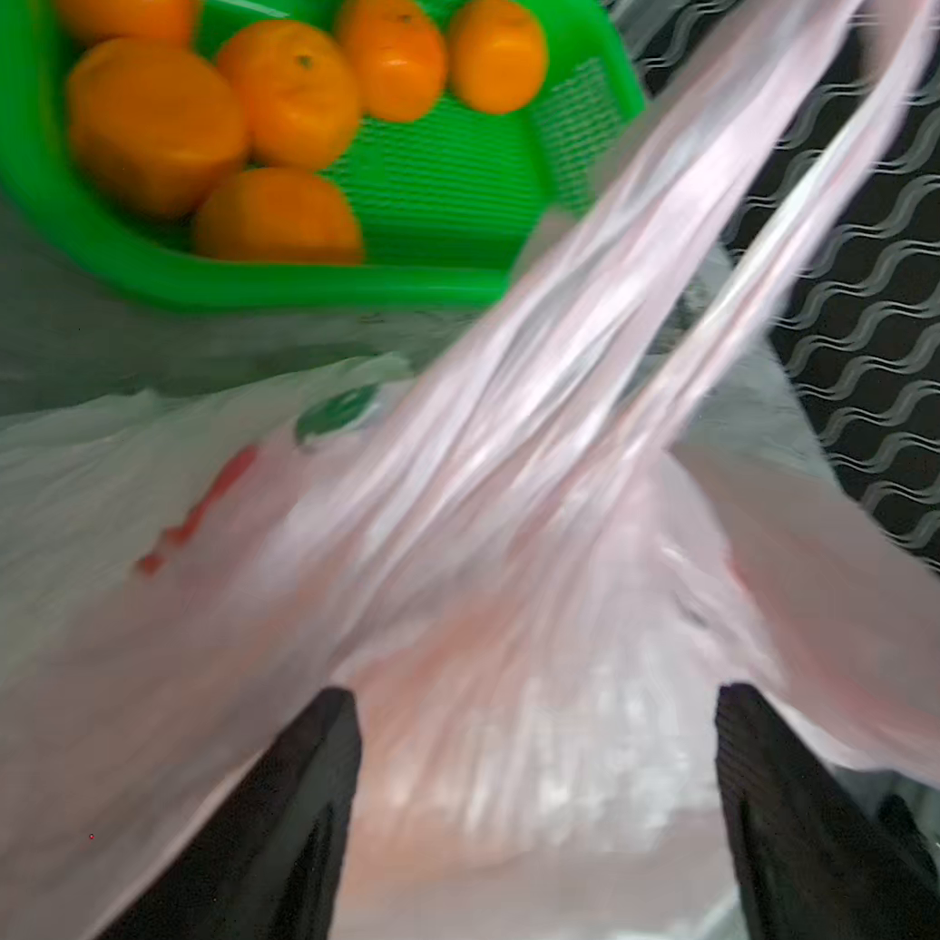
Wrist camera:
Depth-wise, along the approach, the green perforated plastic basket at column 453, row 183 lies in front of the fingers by 40.5 cm.
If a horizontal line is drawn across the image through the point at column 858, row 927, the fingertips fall above it.
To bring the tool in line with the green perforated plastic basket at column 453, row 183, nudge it left.
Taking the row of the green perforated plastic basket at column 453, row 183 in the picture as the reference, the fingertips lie below it.
